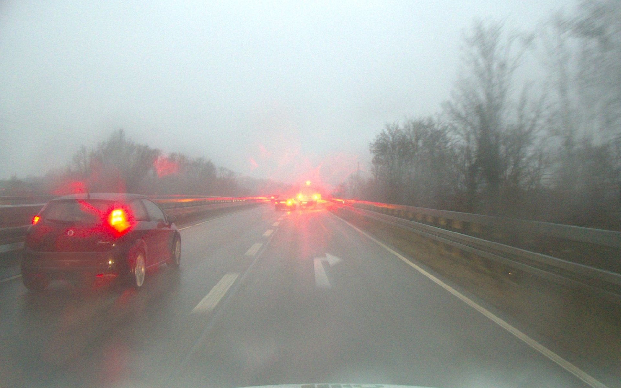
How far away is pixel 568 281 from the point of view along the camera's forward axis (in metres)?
6.43

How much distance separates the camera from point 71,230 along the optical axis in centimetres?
642

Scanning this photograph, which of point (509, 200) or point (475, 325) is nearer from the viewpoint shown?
point (475, 325)

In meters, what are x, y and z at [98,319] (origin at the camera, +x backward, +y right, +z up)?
(-6.29, -2.62, -1.48)

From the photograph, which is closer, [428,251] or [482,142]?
[428,251]

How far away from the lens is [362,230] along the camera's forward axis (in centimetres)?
2199

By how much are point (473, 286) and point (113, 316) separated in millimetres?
5391

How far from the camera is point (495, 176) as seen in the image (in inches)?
788

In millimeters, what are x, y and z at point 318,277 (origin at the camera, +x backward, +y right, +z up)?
(-9460, 60, -1494)

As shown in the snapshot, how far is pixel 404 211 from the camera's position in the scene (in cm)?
1912

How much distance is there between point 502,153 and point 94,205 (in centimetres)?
1704

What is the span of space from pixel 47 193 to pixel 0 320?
150 cm

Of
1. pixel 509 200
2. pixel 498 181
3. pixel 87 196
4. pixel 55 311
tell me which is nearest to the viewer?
pixel 55 311

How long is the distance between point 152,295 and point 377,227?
17.9 m

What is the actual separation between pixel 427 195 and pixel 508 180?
14.7 m

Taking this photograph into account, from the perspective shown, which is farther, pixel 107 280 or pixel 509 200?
pixel 509 200

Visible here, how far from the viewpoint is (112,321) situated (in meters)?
6.22

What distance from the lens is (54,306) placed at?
6.22 meters

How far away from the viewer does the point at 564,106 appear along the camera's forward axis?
662 inches

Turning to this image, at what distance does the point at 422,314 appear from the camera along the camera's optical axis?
6.54 meters

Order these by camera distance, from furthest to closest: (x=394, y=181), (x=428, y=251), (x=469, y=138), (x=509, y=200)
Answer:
1. (x=394, y=181)
2. (x=509, y=200)
3. (x=469, y=138)
4. (x=428, y=251)

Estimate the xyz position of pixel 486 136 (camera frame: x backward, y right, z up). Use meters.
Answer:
(-20.34, 6.67, 2.03)

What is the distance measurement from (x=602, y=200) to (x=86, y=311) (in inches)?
584
